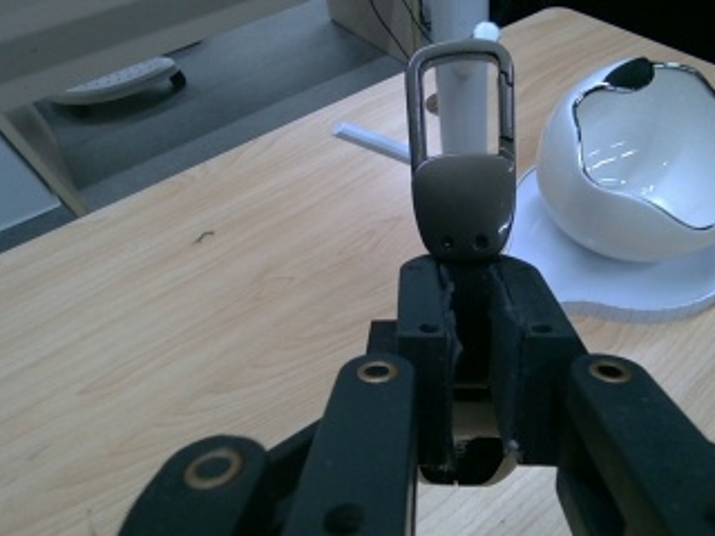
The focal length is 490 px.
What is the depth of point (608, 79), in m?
0.290
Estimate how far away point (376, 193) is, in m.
0.418
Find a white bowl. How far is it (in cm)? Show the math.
Location: (651, 144)
Opposite edges: (585, 245), (708, 85)
Size in the image = sqrt((708 - 585)^2 + (245 - 85)^2) = 202 px
Actual size ≈ 13.8 cm
Depth = focal length * actual size / size in the image = 490 * 13.8 / 202 = 33.5 cm
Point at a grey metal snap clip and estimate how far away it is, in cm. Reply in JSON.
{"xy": [463, 184], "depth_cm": 11.5}
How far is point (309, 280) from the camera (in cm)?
36.2
